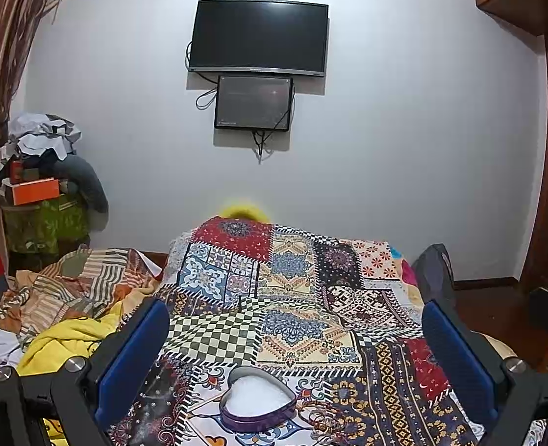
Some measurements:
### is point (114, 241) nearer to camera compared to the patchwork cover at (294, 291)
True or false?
false

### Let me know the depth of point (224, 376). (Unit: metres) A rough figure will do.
0.4

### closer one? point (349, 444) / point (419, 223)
point (349, 444)

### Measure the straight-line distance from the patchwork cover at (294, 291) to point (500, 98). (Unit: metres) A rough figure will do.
1.9

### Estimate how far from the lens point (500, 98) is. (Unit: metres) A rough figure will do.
1.5

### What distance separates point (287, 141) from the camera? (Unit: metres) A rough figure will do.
1.6

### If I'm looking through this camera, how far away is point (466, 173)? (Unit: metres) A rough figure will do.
1.6

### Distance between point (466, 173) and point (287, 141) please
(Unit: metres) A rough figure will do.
1.2

